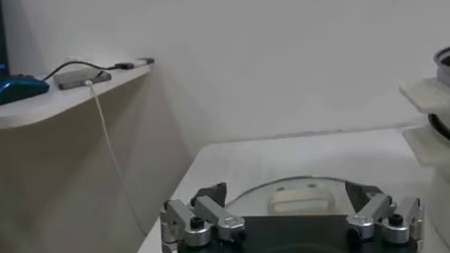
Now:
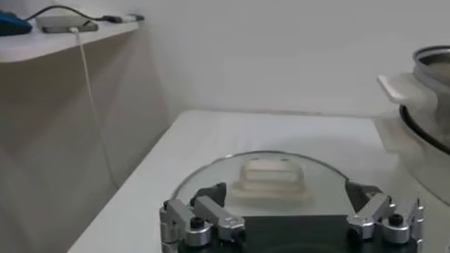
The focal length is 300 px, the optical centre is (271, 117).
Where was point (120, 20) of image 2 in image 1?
[132, 66]
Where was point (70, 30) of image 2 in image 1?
[84, 83]
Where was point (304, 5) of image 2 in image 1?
[309, 23]
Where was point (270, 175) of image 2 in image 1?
[299, 205]
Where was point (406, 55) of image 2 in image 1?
[423, 58]
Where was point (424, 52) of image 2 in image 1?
[447, 52]
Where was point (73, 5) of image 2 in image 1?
[86, 59]
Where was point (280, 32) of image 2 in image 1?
[289, 54]
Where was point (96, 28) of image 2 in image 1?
[109, 77]
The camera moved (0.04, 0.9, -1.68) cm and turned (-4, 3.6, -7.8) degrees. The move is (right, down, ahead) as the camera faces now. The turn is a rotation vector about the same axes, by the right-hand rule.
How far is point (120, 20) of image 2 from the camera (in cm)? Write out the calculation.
Same point in image 1: (132, 66)
Lens distortion: small
With the camera's turn undone = (132, 66) rotated by (4, -3.6, 7.8) degrees = (116, 21)
Parallax in x = 116 − 120 = -4 px, too small to triangulate
Depth by eye ≈ 63.3 cm
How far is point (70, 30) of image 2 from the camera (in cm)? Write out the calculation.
Same point in image 1: (84, 83)
Lens distortion: small
With the camera's turn undone = (84, 83) rotated by (4, -3.6, 7.8) degrees = (62, 32)
Parallax in x = 62 − 70 = -8 px, too small to triangulate
Depth by eye ≈ 49.8 cm
